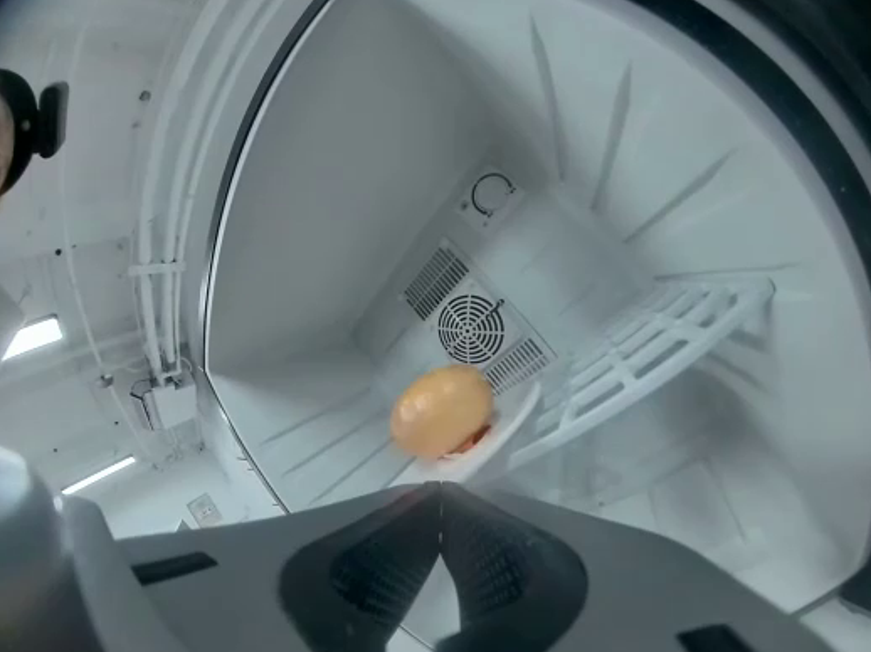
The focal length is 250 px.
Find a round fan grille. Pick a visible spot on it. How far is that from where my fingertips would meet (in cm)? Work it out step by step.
Where the fingertips would meet: pixel (428, 476), depth ≈ 10.7 cm
Round fan grille: pixel (471, 323), depth ≈ 29.1 cm
Forward = object depth − fingertip depth = 29.1 − 10.7 = 18.4 cm
Right of the fingertips ≈ 3.8 cm
Down from the fingertips ≈ -9.2 cm
Straight-line distance = √(forward² + right² + down²) = √(18.4² + 3.8² + (-9.2)²) = 20.9 cm
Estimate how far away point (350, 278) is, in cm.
28.2
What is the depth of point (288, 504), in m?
0.207
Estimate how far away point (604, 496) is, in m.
0.242
